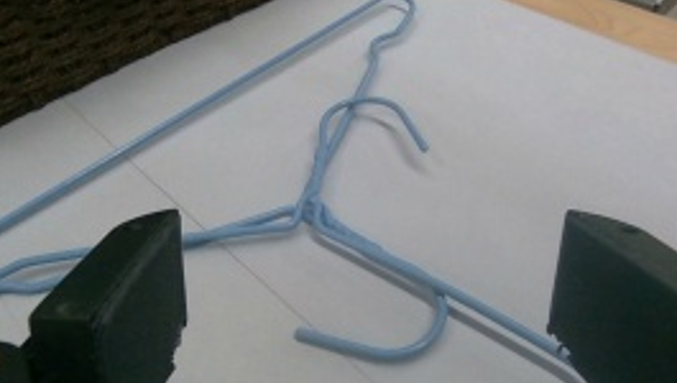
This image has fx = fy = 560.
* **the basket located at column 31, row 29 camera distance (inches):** 13
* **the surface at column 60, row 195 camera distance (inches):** 11
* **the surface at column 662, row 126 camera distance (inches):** 13
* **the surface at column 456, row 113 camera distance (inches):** 13
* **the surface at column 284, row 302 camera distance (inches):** 10
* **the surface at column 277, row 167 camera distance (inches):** 12
